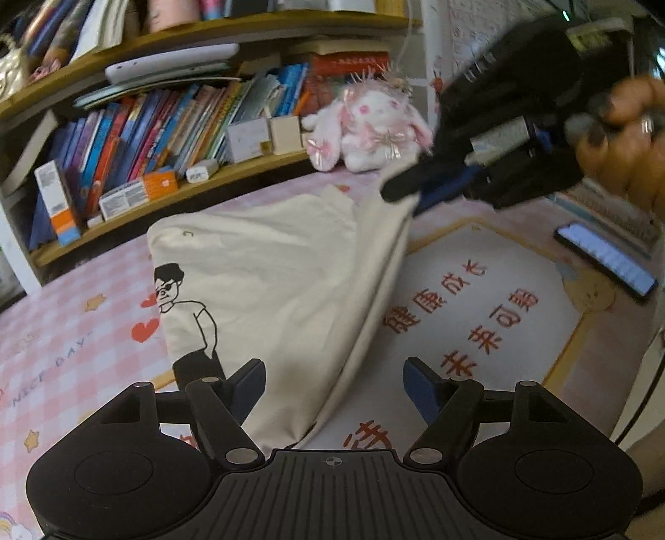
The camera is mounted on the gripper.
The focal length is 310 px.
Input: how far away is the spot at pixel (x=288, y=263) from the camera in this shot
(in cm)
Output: approximately 31.4 cm
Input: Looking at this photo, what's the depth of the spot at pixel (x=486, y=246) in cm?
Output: approximately 34.2 cm
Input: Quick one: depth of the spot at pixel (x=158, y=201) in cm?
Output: approximately 47.2 cm
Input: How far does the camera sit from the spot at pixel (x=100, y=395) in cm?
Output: approximately 20.8 cm
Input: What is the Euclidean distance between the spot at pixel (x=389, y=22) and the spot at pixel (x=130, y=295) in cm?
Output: approximately 69.9 cm
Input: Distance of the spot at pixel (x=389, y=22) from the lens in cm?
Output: approximately 51.7 cm
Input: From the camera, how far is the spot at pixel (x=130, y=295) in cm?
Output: approximately 32.5 cm
